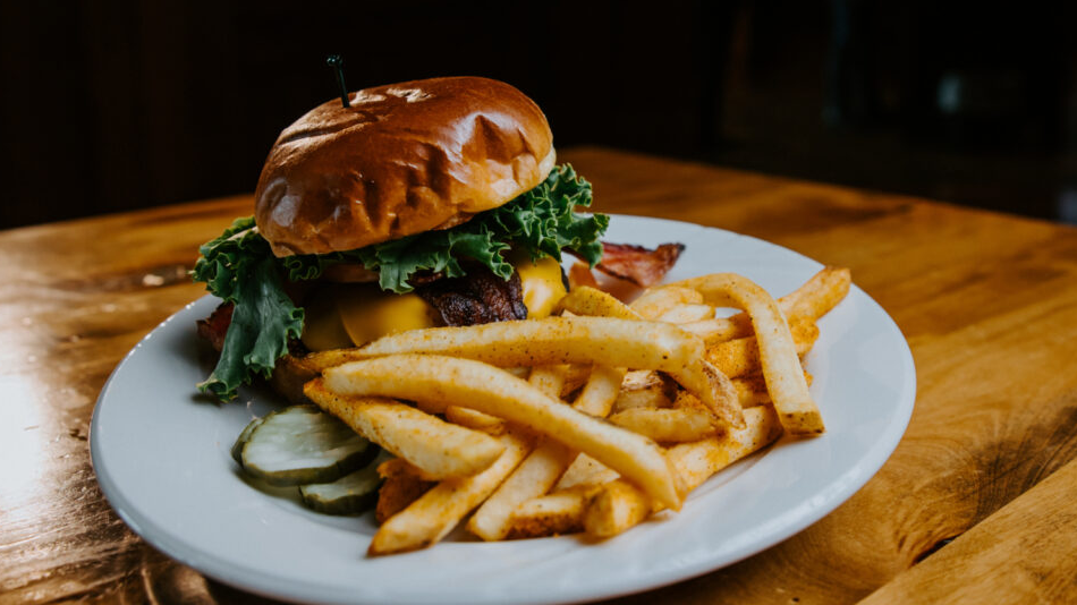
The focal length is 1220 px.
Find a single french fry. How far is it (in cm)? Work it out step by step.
Position in the image: (576, 351)
Edge pixels: (327, 351), (727, 381)
Size in pixels = √((727 - 327)² + (381 - 351)²) = 401 px
Real size ≈ 11.6 cm
Depth = focal length × real size / size in pixels = 1220 × 11.6 / 401 = 35.3 cm
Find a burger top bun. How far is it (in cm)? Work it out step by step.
Position in the image: (399, 164)
Edge pixels: (256, 205), (547, 120)
Size in pixels = √((547 - 256)² + (205 - 120)²) = 303 px
Real size ≈ 10.6 cm
Depth = focal length × real size / size in pixels = 1220 × 10.6 / 303 = 42.7 cm
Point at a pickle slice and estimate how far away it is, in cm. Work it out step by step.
Position in the image: (303, 448)
Edge pixels: (240, 449), (375, 448)
Size in pixels = √((375 - 240)² + (449 - 448)²) = 135 px
Real size ≈ 3.9 cm
Depth = focal length × real size / size in pixels = 1220 × 3.9 / 135 = 35.2 cm
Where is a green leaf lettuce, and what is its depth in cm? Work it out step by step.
Position in the image: (390, 260)
Edge pixels: (234, 309), (608, 216)
Size in pixels = √((608 - 234)² + (309 - 216)²) = 385 px
Real size ≈ 13.9 cm
Depth = focal length × real size / size in pixels = 1220 × 13.9 / 385 = 44.0 cm
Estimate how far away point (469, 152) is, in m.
0.44
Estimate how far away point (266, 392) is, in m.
0.42
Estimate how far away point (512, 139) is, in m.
0.46
